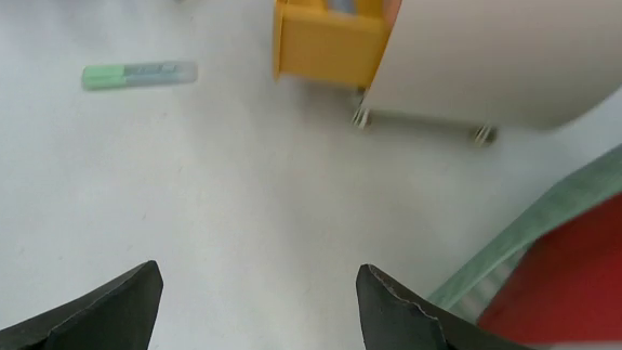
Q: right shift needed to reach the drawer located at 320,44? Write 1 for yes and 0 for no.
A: 1
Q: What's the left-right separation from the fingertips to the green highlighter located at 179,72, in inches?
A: I'd say 3.9 in to the left.
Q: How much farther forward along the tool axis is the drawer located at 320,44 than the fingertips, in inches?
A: 8.5 in along the approach axis.
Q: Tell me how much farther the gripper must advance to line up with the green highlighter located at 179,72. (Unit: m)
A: That'd be 0.327 m.
